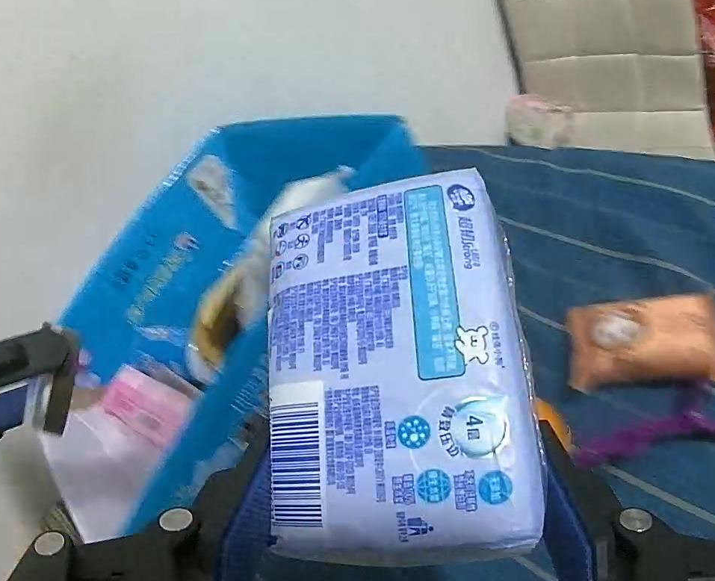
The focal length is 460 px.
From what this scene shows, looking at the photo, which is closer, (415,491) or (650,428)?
(415,491)

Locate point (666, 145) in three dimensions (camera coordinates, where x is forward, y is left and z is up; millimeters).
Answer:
(658, -543, 267)

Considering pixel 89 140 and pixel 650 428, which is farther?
pixel 89 140

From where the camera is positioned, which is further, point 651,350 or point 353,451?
point 651,350

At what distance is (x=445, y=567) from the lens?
0.655 ft

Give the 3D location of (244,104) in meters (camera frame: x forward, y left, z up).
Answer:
(0.459, 0.125, 0.200)

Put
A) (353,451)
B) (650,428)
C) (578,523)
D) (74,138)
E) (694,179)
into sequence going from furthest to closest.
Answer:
1. (74,138)
2. (694,179)
3. (650,428)
4. (353,451)
5. (578,523)

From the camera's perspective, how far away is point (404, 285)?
4.42 inches

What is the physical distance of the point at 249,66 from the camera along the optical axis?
1.476ft

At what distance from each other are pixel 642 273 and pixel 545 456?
0.206m

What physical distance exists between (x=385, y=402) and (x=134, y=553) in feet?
0.208

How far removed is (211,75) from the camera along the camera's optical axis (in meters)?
0.423

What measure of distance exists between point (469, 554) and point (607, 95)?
36.50 inches

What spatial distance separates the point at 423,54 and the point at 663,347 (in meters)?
0.586

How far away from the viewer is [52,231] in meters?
0.351

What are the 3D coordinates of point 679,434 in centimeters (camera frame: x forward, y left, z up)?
(18.1, -16.0, -7.2)

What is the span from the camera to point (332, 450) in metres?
0.101

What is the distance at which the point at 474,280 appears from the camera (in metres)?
0.107

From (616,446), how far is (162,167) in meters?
0.439

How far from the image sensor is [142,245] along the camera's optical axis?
15.66 inches

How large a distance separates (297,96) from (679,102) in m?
0.715

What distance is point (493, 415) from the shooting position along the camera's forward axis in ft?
0.302

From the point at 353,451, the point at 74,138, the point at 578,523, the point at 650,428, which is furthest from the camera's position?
the point at 74,138
